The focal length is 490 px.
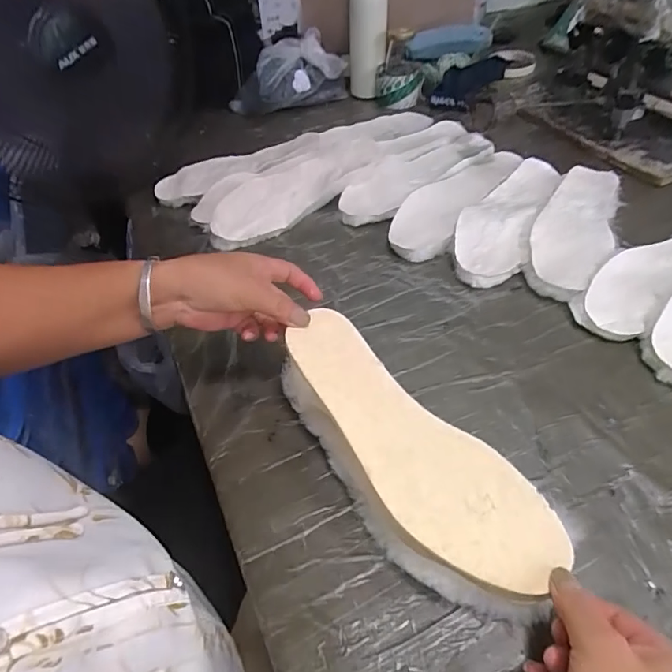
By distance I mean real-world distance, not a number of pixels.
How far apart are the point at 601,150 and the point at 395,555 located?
66.4 centimetres

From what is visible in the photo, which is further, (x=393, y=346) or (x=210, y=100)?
(x=210, y=100)

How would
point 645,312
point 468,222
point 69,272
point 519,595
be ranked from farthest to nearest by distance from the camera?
point 468,222 > point 645,312 > point 69,272 > point 519,595

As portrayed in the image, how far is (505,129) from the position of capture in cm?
80.3

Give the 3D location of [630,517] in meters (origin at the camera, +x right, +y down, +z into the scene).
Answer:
(0.224, 0.138, 0.369)

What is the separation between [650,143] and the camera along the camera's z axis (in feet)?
2.329

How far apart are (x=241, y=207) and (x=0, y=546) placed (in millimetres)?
526

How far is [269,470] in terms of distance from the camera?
422 mm

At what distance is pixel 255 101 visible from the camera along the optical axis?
926 millimetres

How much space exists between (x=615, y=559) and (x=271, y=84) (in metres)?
0.883

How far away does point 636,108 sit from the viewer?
681 mm

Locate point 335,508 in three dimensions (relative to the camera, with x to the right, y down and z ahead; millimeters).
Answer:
(0, 139, 393)

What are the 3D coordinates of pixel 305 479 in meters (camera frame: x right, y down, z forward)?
(-0.026, 0.122, 0.413)

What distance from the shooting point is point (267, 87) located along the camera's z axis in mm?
888

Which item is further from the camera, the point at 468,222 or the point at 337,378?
the point at 468,222

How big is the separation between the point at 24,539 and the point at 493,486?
287 millimetres

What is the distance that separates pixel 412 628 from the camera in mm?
331

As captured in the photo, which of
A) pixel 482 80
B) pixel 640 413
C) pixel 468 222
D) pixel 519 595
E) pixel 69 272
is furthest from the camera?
pixel 482 80

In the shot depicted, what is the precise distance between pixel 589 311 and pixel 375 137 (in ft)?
1.507

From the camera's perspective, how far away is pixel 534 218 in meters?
0.585

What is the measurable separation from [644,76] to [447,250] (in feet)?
1.226

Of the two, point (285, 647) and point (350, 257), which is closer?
point (285, 647)

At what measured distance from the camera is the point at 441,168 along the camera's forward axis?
2.291 feet
